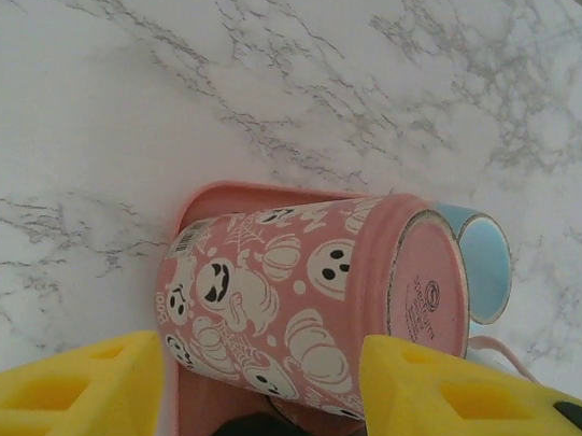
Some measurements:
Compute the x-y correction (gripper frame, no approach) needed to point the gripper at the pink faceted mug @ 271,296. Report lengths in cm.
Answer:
right: 0.3 centimeters, down: 2.4 centimeters
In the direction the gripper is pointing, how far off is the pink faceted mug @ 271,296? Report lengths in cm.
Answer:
5.0 centimeters
